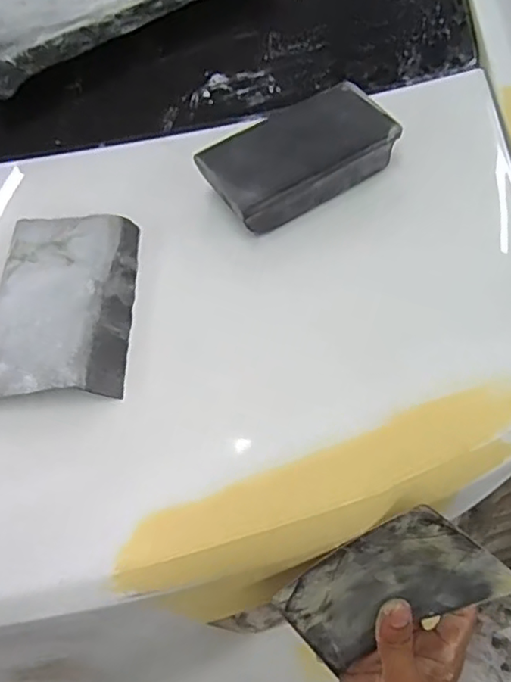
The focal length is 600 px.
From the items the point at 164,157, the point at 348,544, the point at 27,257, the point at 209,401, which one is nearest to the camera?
the point at 348,544

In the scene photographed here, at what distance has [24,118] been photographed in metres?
0.542

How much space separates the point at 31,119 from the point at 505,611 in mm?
1348

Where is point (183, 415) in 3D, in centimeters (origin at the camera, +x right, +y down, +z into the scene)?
(-4.4, 4.6, 37.6)

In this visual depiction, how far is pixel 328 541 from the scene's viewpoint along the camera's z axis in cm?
34.4

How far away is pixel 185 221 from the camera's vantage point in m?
0.453

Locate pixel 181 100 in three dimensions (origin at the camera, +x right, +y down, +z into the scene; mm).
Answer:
(-62, -205, 521)

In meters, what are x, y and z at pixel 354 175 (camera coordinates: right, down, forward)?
(0.074, -0.122, 0.443)

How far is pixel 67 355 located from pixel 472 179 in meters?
0.316

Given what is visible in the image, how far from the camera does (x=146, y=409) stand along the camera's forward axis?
37.8 cm

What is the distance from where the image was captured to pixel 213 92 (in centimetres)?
52.1

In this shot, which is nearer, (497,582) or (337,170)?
(497,582)

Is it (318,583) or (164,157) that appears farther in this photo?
(164,157)

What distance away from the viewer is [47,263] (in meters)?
0.418

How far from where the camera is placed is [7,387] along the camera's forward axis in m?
0.376

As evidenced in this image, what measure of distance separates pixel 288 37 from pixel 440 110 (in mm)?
151

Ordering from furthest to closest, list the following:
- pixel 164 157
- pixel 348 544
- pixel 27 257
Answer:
pixel 164 157
pixel 27 257
pixel 348 544

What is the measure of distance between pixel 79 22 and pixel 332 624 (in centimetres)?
49.6

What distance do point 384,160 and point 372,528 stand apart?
0.271 metres

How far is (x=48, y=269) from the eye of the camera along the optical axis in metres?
0.415

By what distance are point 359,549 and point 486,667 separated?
115.2cm

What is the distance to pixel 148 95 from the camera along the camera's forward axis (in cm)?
52.6

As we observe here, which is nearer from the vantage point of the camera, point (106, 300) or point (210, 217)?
point (106, 300)
